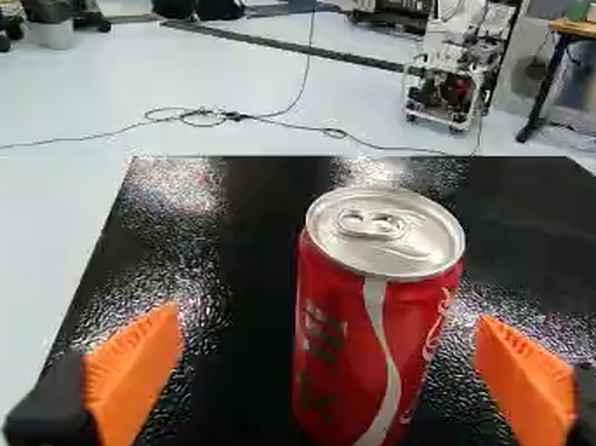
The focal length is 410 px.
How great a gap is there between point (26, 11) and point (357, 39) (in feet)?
10.635

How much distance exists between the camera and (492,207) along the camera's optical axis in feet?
1.206

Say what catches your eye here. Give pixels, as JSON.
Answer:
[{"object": "can", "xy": [377, 321]}]

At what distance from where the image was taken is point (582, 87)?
2.862 m

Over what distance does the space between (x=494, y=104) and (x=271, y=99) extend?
70.01 inches

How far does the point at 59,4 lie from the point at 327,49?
7.830 feet

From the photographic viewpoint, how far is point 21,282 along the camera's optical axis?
136.0cm

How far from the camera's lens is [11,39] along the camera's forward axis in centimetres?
373.1

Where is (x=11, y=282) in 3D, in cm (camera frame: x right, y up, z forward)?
(-88.5, -18.7, 135.8)

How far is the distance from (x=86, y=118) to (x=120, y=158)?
60.0 cm

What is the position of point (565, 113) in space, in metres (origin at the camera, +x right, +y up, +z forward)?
(2.013, 0.820, 2.989)

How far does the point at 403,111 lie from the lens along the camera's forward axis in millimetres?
2982

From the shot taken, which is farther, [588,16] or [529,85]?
[529,85]

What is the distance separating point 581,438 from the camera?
106mm

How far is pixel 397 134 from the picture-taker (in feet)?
8.590

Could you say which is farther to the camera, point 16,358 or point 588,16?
point 588,16

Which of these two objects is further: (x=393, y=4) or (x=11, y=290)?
(x=393, y=4)

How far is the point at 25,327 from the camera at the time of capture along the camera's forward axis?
47.51 inches
